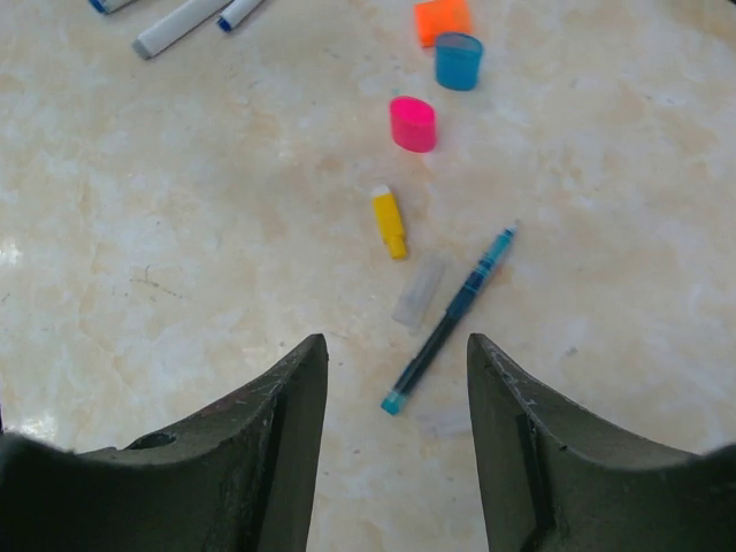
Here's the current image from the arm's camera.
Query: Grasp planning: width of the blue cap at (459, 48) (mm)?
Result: Looks like 24 millimetres.
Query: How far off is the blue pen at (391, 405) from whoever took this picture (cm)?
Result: The depth is 25.1 centimetres.
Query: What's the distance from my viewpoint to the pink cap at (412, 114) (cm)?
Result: The camera is 25.9 centimetres from the pink cap at (412, 114).
